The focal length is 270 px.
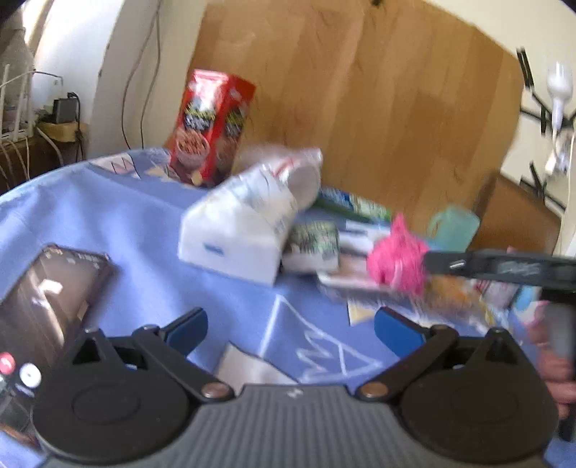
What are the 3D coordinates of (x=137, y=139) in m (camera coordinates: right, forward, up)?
(-0.395, 0.551, 0.273)

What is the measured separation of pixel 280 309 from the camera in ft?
0.67

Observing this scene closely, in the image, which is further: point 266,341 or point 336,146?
point 336,146

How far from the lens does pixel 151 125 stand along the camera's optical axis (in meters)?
0.54

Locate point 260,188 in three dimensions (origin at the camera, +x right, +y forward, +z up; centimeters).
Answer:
(-3.2, 24.5, 5.6)

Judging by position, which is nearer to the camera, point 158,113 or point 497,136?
point 497,136

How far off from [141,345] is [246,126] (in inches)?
21.31

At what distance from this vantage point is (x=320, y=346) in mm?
185

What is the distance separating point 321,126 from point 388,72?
0.19m

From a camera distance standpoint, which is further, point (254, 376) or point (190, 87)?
point (190, 87)

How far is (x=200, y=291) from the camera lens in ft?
0.65

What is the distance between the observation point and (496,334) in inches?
2.94

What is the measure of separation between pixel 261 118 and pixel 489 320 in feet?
1.80

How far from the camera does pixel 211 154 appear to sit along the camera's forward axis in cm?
38.2

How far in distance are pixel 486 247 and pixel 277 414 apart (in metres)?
0.65

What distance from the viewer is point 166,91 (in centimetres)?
50.1

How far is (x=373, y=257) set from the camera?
242mm

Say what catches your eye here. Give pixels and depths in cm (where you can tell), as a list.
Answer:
- phone (47, 299)
- blue tablecloth (126, 223): 24.0 cm
- red snack box (212, 122): 35.9 cm
